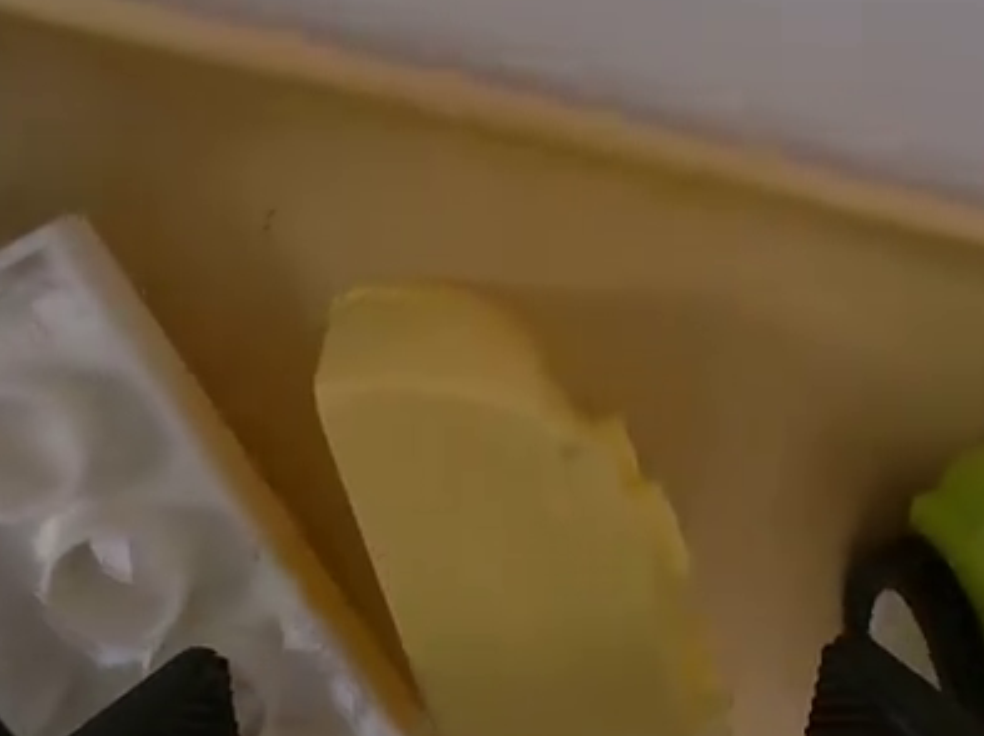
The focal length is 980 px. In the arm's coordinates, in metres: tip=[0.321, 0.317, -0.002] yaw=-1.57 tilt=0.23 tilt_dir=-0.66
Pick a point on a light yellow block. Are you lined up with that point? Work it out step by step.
Light yellow block: at (533, 570)
Where the gripper would land: (528, 697)
Gap right in the picture ≈ 0.000 m
Gap up in the picture ≈ 0.016 m
Picture right, in the arm's axes = (cos(yaw), sin(yaw)) = (cos(-1.57), sin(-1.57)) = (0.001, -1.000)
Picture up, in the arm's axes = (-sin(yaw), cos(yaw)) = (1.000, 0.001)
Move = gap right × picture right + gap up × picture up = 0.000 × (0.001, -1.000) + 0.016 × (1.000, 0.001) = (0.016, 0.000) m
Goal = tip + move = (0.321, 0.317) + (0.016, 0.000) = (0.337, 0.317) m
Distance to move = √(0.016² + 0.000²) = 0.016 m
Lined up (within 0.02 m)? 0.016 < 0.02, so yes
